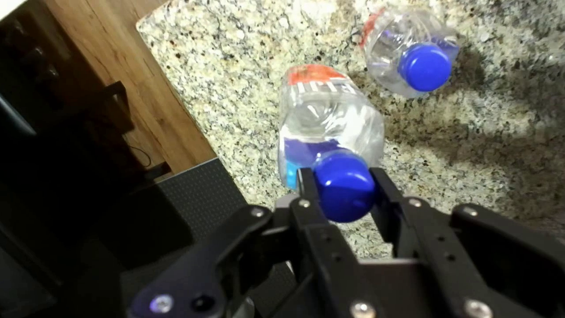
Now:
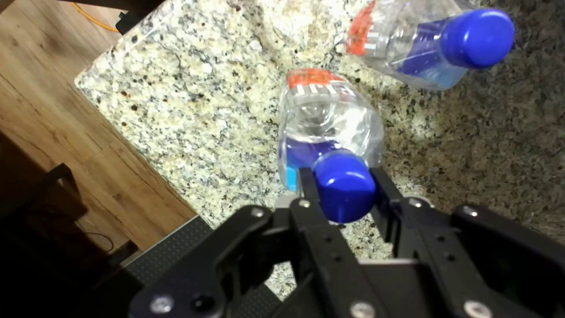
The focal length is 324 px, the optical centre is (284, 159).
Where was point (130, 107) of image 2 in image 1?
[175, 54]
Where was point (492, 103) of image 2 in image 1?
[486, 114]
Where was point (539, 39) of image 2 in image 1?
[545, 64]
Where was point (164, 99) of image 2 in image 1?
[202, 53]
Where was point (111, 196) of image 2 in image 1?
[155, 119]
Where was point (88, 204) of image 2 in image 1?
[135, 122]
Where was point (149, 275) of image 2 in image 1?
[176, 195]
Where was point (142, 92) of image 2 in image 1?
[186, 44]
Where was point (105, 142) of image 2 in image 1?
[158, 70]
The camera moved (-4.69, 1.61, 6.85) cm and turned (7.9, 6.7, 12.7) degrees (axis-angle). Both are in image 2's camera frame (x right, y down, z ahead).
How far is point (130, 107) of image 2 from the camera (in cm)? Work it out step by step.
Same point in image 1: (175, 54)
Lens distortion: small
Without the rotation = (175, 54) rotated by (-7.9, -6.7, -12.7) degrees = (119, 128)
Shift in y = 128 - 107 = 21 px
Pixels from centre = 128 - 159 = -31 px
Depth = (focal length · move down - pixels from centre · move ahead) / shift = (324 · 1.61 - (-31) · 6.85) / 21 = (521.64 - (-212.35)) / 21 = 733.99 / 21 = 35.0 cm
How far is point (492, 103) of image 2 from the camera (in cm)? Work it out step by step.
Same point in image 1: (486, 114)
Lens distortion: small
Without the rotation = (486, 114) rotated by (-7.9, -6.7, -12.7) degrees = (425, 124)
Shift in x = 425 - 492 = -67 px
Pixels from centre = 425 - 284 = 141 px
Depth = (focal length · move right - pixels from centre · move ahead) / shift = (324 · (-4.69) - 141 · 6.85) / (-67) = (-1519.56 - 965.85) / (-67) = -2485.41 / (-67) = 37.1 cm
